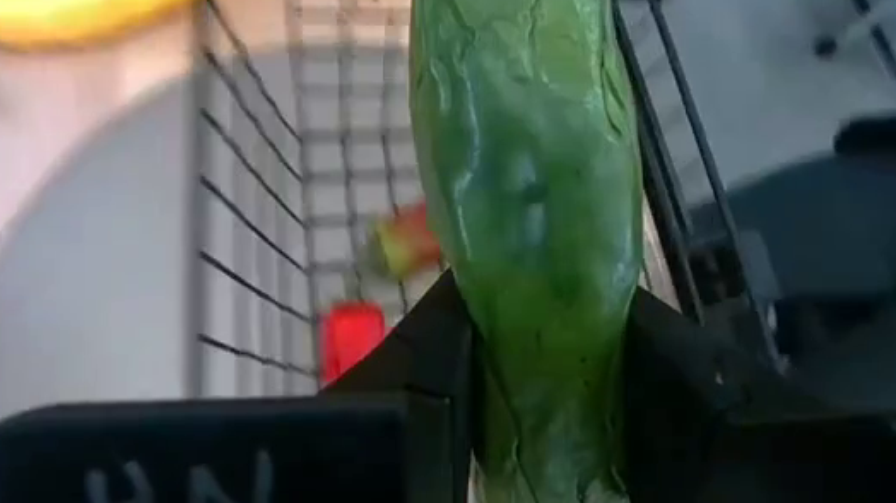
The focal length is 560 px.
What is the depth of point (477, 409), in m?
0.082
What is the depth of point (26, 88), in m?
0.289
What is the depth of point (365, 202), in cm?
31.8
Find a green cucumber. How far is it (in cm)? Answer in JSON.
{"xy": [529, 182], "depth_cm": 7.9}
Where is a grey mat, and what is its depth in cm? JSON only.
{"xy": [86, 283], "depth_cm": 26.6}
